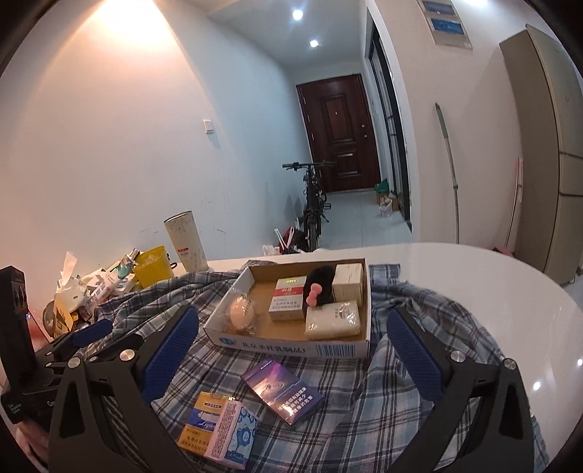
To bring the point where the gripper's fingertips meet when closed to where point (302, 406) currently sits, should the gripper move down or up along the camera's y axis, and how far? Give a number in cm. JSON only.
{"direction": "down", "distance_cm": 13.4}

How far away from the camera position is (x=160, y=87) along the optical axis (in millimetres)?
819

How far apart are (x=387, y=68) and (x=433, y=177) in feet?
4.950

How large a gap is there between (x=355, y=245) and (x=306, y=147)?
2289 millimetres

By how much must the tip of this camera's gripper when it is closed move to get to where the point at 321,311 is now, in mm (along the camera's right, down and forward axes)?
(44, 62, 183)

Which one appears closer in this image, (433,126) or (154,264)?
(154,264)

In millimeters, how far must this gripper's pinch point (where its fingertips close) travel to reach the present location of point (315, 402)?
146

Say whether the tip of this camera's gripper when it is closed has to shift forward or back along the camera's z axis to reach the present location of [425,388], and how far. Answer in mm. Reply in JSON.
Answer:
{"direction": "back", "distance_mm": 70}

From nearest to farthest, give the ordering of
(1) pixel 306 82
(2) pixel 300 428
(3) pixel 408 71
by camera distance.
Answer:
(2) pixel 300 428 → (3) pixel 408 71 → (1) pixel 306 82

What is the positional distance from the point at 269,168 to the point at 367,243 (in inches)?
48.06

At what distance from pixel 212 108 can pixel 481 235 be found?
2.117 metres

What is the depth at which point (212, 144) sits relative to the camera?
4.233 feet

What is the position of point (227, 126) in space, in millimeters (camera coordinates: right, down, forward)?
(-467, -860, 1440)

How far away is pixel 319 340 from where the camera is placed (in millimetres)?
293

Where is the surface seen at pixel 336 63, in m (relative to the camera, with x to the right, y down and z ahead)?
(0.815, -3.179, 2.945)

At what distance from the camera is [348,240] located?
226.0cm

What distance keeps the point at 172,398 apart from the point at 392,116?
9.085 feet

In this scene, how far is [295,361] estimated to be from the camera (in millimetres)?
271

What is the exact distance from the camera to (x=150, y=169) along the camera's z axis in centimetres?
84.7

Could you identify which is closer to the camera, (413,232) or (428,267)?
(428,267)

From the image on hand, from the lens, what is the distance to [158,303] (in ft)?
1.310

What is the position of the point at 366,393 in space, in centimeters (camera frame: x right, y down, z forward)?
(7.7, 15.3, 18.1)

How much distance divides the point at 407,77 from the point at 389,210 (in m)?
1.857

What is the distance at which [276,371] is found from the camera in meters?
0.238

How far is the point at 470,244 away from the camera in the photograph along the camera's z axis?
1.248 meters

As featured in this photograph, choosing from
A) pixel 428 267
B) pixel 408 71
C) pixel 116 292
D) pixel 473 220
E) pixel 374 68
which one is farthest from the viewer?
pixel 374 68

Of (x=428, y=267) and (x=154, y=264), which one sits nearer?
(x=428, y=267)
